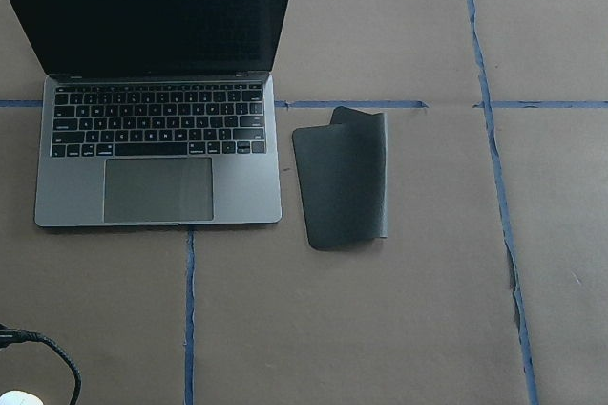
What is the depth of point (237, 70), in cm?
90.2
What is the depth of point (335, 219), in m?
0.833
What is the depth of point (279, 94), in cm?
90.0
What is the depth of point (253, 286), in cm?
81.4
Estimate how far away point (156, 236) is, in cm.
83.1
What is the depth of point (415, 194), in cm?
85.7
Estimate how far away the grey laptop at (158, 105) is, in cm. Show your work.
Endpoints: (41, 105), (274, 105)
Actual size ≈ 31.1 cm
Size in the image = 274 - 41 = 233 px
Focal length ≈ 670 px
Distance = focal length × actual size / size in the image = 670 × 31.1 / 233 = 89.4 cm
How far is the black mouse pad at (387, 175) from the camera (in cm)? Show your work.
Endpoints: (387, 113), (387, 237)
Actual size ≈ 16.5 cm
Size in the image = 237 - 113 = 124 px
Distance = focal length × actual size / size in the image = 670 × 16.5 / 124 = 89.2 cm
